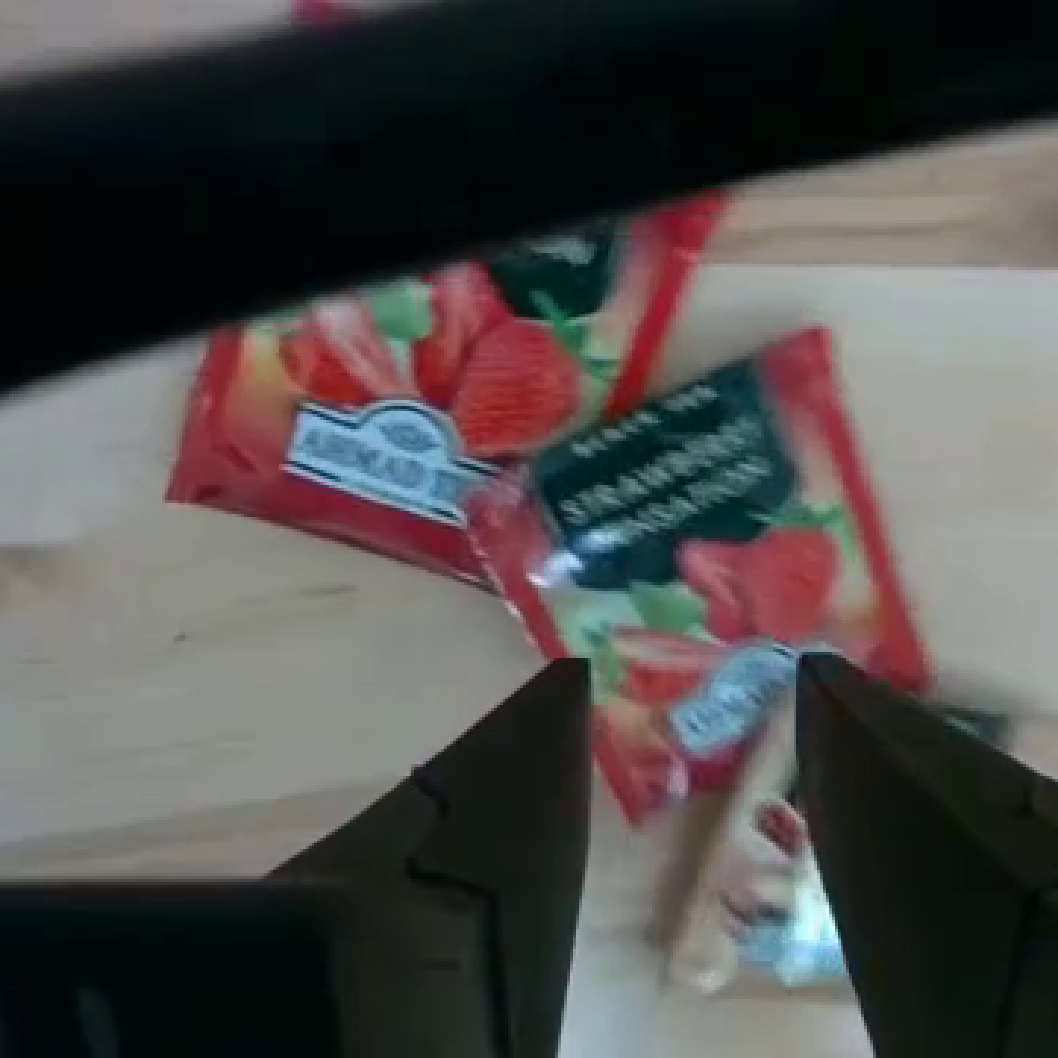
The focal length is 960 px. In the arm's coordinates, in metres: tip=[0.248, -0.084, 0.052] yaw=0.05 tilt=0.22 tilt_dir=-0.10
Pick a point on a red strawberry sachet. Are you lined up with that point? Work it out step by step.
Red strawberry sachet: at (683, 545)
Spot straight below the gripper: (597, 518)
Offset right in the picture ≈ 0.015 m
Offset up in the picture ≈ -0.006 m
Picture right, in the arm's axes = (cos(yaw), sin(yaw)) = (cos(0.05), sin(0.05)) = (0.999, 0.050)
Picture up, in the arm's axes = (-sin(yaw), cos(yaw)) = (-0.050, 0.999)
Move = offset right × picture right + offset up × picture up = 0.015 × (0.999, 0.050) + (-0.006) × (-0.050, 0.999) = (0.015, -0.005) m
Target = tip + move = (0.248, -0.084) + (0.015, -0.005) = (0.263, -0.089) m
Distance to move = √(0.015² + (-0.005)²) = 0.016 m
Lined up (within 0.02 m)? 0.016 < 0.02, so yes
